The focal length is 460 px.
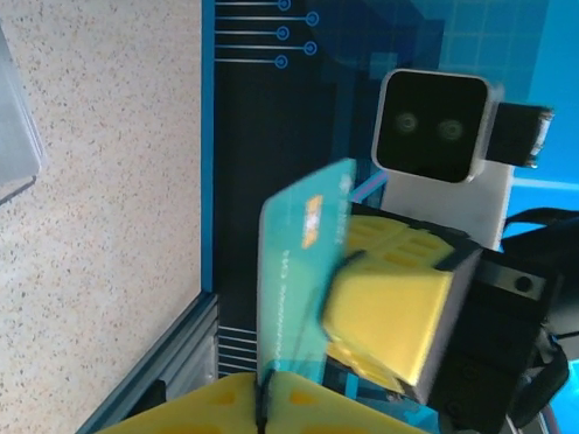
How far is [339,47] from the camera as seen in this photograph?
624 mm

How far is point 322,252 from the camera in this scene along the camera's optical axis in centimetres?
11.1

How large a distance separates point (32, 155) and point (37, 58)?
132mm

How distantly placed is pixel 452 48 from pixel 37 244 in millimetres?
536

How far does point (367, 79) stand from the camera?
2.059 ft

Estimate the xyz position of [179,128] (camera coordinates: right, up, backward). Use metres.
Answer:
(-0.132, 0.105, -0.538)

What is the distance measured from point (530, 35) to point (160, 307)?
0.56 metres

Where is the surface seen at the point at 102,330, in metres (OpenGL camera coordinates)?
(-0.176, -0.107, -0.411)

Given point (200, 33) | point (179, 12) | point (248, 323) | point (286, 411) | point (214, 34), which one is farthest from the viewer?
point (248, 323)

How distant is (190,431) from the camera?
67mm

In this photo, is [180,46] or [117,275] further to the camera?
[180,46]

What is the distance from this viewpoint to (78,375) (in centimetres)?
38.2

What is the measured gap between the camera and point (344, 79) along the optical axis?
2.078ft

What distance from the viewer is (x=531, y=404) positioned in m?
0.24

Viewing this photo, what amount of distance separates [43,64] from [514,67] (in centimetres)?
53.9

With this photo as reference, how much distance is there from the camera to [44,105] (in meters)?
0.31

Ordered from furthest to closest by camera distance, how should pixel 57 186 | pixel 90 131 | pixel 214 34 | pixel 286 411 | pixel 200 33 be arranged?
pixel 214 34 → pixel 200 33 → pixel 90 131 → pixel 57 186 → pixel 286 411

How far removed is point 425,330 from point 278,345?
51 millimetres

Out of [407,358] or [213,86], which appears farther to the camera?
[213,86]

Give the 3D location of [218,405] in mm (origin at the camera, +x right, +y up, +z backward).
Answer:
(-12, -31, -73)

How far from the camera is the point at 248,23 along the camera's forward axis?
638 mm

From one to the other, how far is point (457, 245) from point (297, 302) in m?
0.08

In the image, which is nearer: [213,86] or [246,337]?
[213,86]
